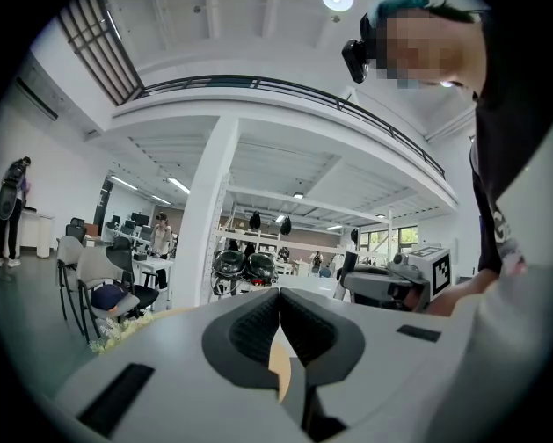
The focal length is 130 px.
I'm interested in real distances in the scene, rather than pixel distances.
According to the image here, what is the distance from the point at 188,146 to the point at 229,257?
228.5 centimetres

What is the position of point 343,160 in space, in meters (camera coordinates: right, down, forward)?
(0.930, -0.853, 1.641)

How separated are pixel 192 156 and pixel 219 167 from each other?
1.97 meters

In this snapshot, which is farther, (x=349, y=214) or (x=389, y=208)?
(x=389, y=208)

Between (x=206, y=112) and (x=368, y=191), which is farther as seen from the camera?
(x=368, y=191)

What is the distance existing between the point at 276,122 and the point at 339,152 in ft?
2.87

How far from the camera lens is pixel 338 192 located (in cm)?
309.8

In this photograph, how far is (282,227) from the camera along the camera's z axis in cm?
181.9

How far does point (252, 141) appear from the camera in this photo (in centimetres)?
186.3

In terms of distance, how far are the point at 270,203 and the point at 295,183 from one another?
1734 mm

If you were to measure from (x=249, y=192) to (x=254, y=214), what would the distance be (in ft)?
2.01

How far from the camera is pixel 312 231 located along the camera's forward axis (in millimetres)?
5312

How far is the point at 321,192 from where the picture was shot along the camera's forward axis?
329.3 cm

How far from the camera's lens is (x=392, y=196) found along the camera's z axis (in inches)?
101.92

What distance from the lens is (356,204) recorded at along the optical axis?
11.953 feet

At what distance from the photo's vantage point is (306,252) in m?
5.73

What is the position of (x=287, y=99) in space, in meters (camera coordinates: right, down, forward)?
(0.121, -1.405, 1.209)

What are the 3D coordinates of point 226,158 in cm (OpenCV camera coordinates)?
(-48.4, -60.9, 117.0)

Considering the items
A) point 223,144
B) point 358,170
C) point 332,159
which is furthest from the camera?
point 358,170

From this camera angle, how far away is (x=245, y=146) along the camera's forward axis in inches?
78.73

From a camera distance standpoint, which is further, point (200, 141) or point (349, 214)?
point (200, 141)

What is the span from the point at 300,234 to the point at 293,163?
11.116 feet

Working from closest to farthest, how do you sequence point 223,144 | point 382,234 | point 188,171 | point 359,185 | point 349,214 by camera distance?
point 223,144, point 349,214, point 359,185, point 188,171, point 382,234
